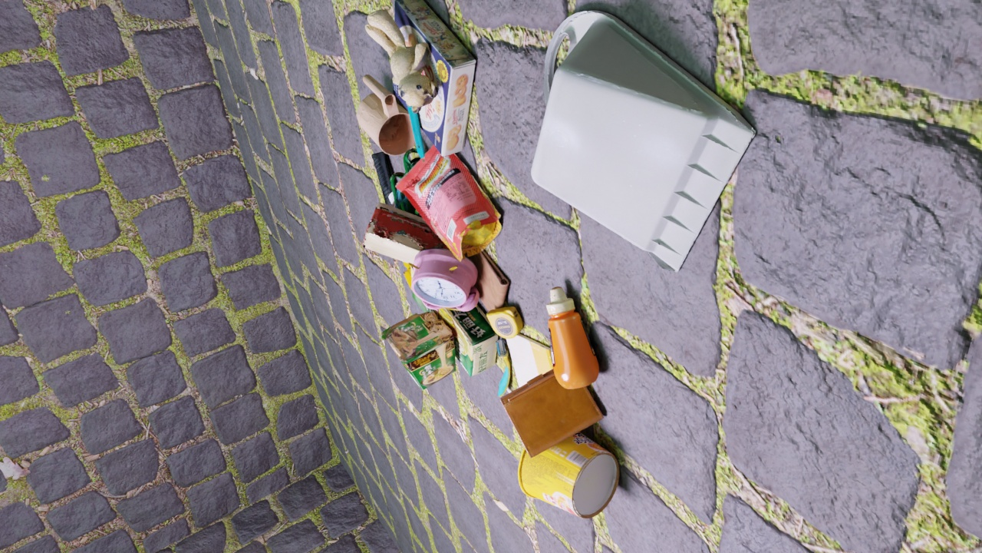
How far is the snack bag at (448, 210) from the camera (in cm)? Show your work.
Edges: (418, 161), (488, 244)
True span ~ 18.4 cm
Apparent span = sqrt((488 - 418)**2 + (244 - 161)**2) = 109 px
Focal length ~ 700 px
Distance from the camera = focal length * true span / apparent span = 700 * 18.4 / 109 = 118.2 cm
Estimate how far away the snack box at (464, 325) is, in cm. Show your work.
Edges: (409, 264), (480, 373)
True span ~ 25.8 cm
Apparent span = sqrt((480 - 409)**2 + (373 - 264)**2) = 130 px
Distance from the camera = focal length * true span / apparent span = 700 * 25.8 / 130 = 138.9 cm
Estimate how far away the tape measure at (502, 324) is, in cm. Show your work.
Edges: (495, 309), (512, 338)
True span ~ 5.9 cm
Apparent span = sqrt((512 - 495)**2 + (338 - 309)**2) = 34 px
Distance from the camera = focal length * true span / apparent span = 700 * 5.9 / 34 = 121.5 cm
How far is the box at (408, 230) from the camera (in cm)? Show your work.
Edges: (371, 219), (443, 247)
True span ~ 14.3 cm
Apparent span = sqrt((443 - 371)**2 + (247 - 219)**2) = 77 px
Distance from the camera = focal length * true span / apparent span = 700 * 14.3 / 77 = 130.0 cm
